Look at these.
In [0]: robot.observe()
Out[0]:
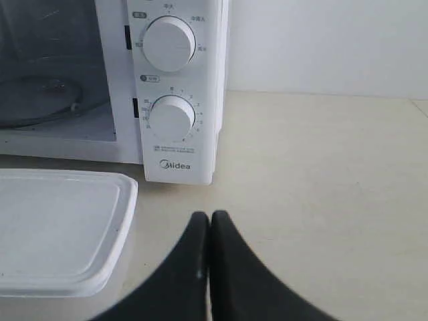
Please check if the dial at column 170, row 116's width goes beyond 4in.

No.

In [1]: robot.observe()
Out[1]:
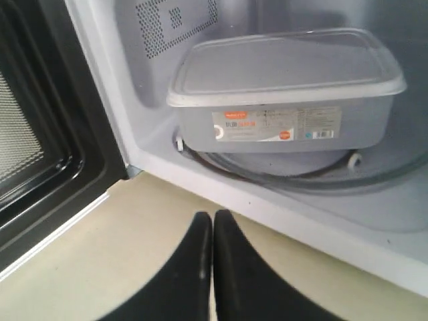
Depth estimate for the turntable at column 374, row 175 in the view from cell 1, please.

It's 10.6in away.

